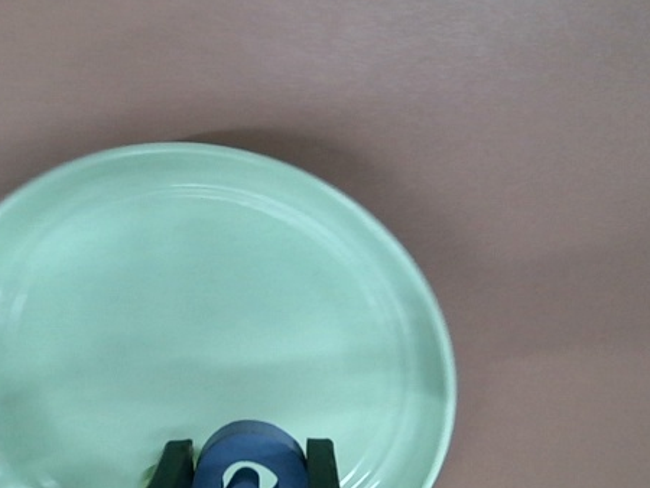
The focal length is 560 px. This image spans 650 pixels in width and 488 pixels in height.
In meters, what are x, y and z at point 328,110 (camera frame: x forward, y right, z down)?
(0.204, 0.001, -0.048)

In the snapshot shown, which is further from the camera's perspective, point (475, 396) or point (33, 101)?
point (475, 396)

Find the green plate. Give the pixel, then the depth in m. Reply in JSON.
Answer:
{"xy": [187, 353], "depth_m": 0.223}

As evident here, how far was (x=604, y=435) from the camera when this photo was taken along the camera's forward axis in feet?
0.803

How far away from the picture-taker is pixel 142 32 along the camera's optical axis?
0.194m

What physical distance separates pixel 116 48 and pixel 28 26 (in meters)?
0.032

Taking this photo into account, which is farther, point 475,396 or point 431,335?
point 475,396

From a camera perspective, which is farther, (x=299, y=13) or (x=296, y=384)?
(x=296, y=384)

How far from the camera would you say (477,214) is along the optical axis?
217 mm

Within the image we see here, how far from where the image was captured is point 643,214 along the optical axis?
22.0cm

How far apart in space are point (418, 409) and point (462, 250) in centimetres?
6.4

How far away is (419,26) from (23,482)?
0.238 meters

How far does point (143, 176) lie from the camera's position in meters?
0.195

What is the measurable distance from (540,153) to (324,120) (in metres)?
0.081

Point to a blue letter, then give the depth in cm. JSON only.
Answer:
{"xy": [249, 478], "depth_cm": 14.6}

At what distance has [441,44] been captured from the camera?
0.200 meters

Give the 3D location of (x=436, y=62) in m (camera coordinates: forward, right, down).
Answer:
(0.202, 0.039, -0.064)

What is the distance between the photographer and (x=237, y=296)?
21.8 cm

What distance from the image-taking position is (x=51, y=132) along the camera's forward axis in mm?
201
